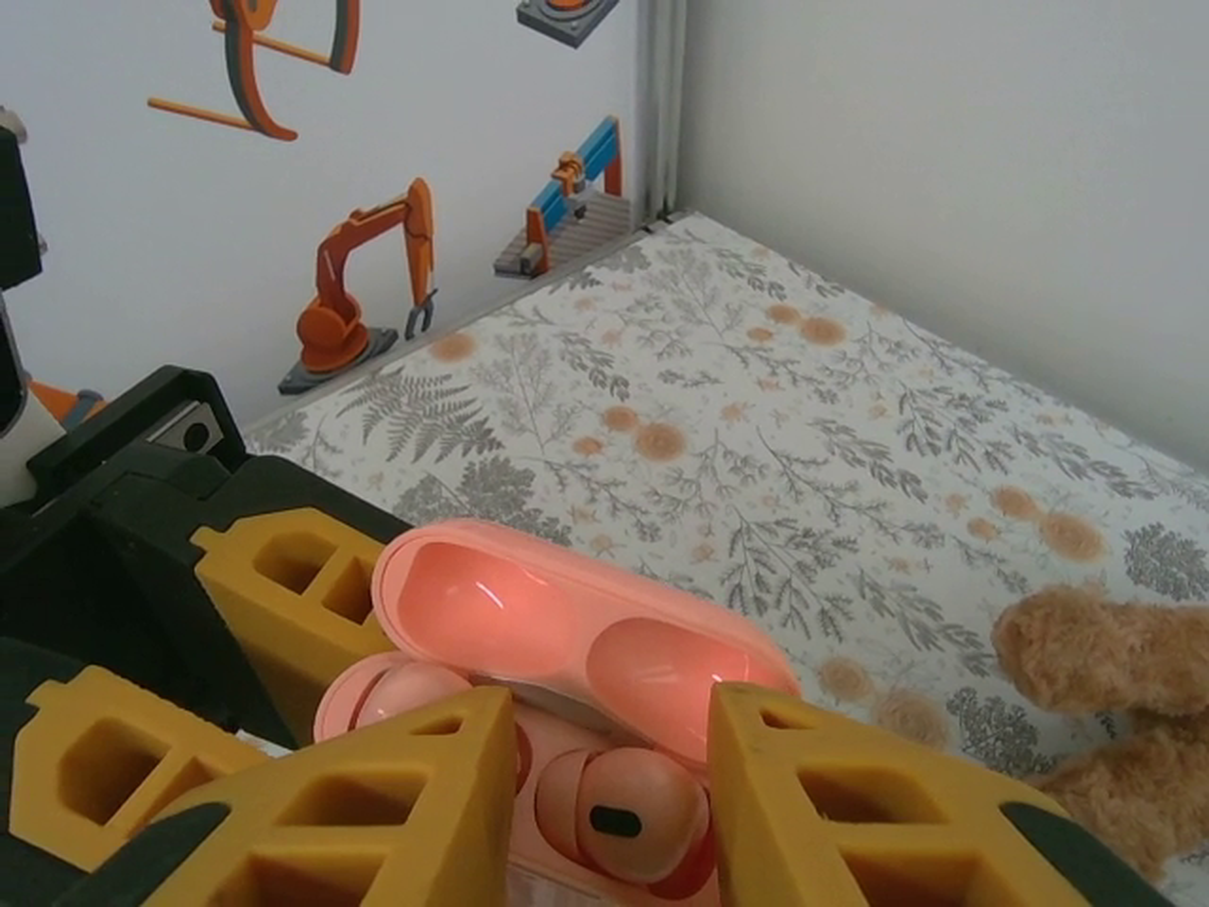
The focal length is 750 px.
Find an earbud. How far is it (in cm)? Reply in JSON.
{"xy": [624, 811], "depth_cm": 8.8}
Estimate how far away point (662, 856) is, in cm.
8.7
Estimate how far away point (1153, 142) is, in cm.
50.6
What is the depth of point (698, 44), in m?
0.773
